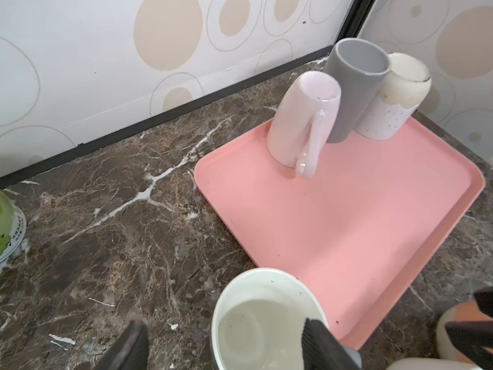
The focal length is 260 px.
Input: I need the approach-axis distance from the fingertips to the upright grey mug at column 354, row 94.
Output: 293 millimetres
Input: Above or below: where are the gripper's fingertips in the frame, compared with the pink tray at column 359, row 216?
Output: below
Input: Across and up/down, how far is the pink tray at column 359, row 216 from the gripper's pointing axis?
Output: right by 181 millimetres; down by 100 millimetres
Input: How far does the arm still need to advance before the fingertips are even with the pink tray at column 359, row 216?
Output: 229 millimetres
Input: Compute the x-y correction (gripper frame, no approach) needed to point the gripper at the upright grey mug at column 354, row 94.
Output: right by 174 millimetres; up by 37 millimetres
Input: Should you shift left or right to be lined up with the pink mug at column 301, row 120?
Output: right
